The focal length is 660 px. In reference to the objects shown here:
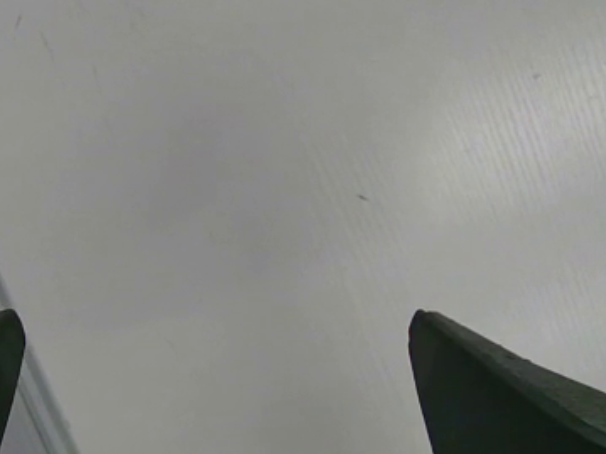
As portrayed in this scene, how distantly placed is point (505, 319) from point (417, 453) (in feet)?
0.382

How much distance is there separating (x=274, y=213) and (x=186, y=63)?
123 mm

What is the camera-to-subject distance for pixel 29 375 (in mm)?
534

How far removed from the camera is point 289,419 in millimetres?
496

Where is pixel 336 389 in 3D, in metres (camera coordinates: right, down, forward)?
(0.024, 0.119, 0.487)

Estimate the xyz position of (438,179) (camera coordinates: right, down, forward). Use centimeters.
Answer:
(8.8, -3.1, 45.5)

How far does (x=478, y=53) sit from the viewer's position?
1.444ft

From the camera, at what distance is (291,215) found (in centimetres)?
47.1

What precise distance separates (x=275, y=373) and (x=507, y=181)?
0.689 feet

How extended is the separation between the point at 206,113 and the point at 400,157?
0.138 metres

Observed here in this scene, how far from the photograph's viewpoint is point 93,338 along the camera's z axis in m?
0.507

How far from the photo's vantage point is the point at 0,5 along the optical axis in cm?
47.4

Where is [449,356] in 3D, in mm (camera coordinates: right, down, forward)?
(27, 24, 127)

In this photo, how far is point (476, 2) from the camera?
436 millimetres

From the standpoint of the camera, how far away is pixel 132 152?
0.479 meters

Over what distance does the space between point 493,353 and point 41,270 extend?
0.455m

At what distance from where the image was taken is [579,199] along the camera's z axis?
44.7cm

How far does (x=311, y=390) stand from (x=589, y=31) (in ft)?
0.983
